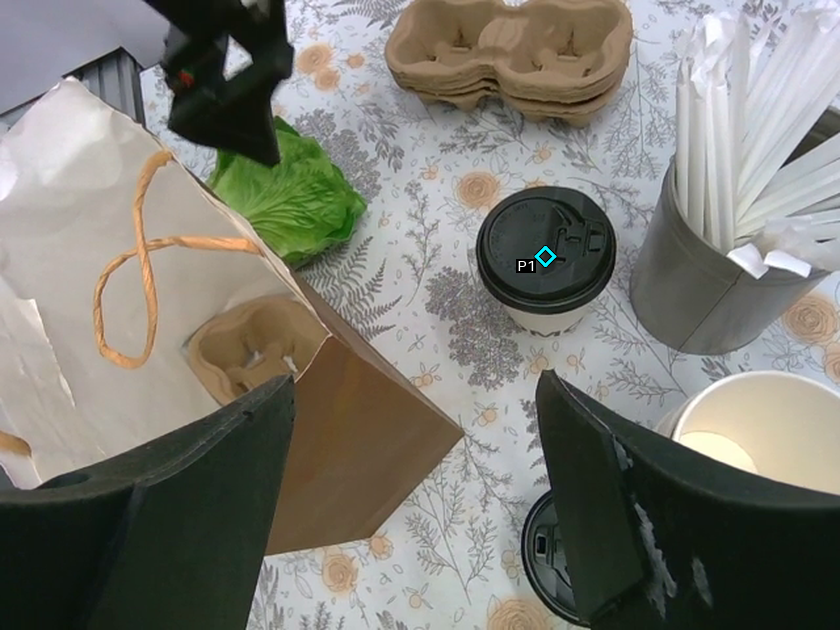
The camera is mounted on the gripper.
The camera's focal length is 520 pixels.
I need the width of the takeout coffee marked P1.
~8.6 centimetres

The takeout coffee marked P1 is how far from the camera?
~32.4 centimetres

